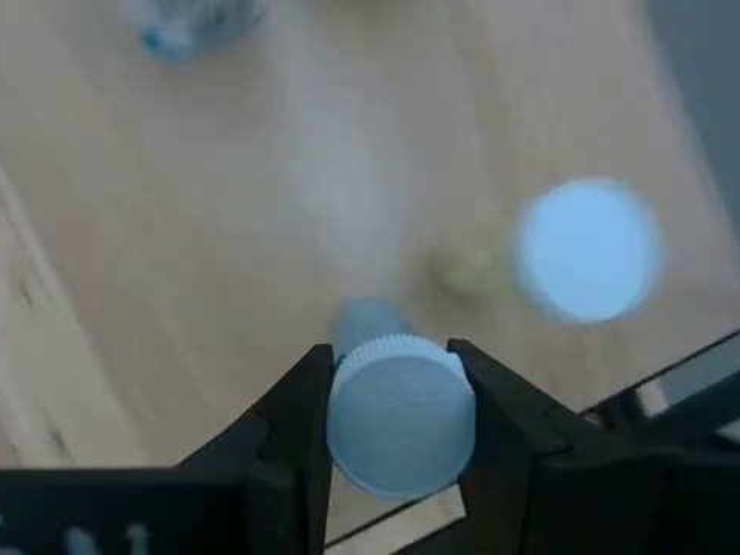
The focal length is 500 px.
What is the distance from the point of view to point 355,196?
0.984ft

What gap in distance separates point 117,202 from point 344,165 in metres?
0.13

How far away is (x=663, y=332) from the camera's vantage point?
337mm

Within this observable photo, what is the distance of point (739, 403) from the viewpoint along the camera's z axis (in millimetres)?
336

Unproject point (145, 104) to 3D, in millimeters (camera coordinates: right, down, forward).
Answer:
(-128, -99, 278)

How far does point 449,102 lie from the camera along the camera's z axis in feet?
1.02

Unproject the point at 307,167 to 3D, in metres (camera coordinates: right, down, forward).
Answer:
(-0.037, -0.065, 0.295)

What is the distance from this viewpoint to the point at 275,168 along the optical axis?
291 millimetres

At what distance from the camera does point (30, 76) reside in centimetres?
26.6

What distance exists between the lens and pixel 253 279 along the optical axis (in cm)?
28.8

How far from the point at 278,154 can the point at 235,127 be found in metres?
0.03

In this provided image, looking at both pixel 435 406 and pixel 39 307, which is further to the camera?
pixel 39 307

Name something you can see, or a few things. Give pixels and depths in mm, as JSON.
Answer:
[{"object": "small blue-capped bottle", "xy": [400, 417], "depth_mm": 82}]

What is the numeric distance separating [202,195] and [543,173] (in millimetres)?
208

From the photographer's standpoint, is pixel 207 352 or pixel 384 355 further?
pixel 207 352

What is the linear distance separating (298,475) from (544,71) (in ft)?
1.07

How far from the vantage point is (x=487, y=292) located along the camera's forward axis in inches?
12.41

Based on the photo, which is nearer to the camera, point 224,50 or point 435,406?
point 435,406
